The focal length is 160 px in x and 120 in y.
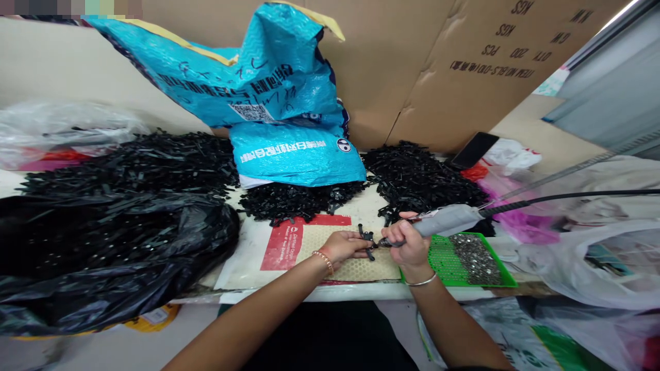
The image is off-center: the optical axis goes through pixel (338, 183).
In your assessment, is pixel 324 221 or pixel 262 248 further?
pixel 324 221

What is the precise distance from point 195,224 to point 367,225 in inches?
14.77

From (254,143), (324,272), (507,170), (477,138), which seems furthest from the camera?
(477,138)

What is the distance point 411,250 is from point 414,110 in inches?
20.67

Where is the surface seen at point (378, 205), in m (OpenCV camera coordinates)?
(0.125, 0.092, 0.506)

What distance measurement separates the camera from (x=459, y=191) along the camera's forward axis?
452mm

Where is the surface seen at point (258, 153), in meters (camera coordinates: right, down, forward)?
(-0.198, -0.097, 0.397)

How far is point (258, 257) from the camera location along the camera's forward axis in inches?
14.31

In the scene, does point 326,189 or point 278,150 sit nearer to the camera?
point 278,150

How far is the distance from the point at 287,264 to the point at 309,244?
0.07 meters

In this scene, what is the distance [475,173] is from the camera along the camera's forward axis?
0.59 meters

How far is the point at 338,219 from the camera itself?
1.502 feet

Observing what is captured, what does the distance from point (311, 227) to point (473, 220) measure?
32.7 cm

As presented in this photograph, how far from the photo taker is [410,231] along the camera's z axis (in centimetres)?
26.0

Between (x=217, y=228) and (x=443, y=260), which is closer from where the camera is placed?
(x=217, y=228)

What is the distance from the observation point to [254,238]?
39.5 centimetres

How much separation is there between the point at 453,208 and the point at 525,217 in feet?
1.32

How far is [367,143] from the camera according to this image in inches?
25.64

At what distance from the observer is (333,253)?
29.7 cm

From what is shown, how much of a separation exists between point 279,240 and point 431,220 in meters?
0.34

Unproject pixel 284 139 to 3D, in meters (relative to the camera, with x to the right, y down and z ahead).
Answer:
(-0.133, -0.146, 0.401)

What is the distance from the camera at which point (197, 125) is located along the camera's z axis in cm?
57.3

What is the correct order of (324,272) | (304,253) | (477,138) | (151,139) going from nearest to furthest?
1. (324,272)
2. (304,253)
3. (151,139)
4. (477,138)
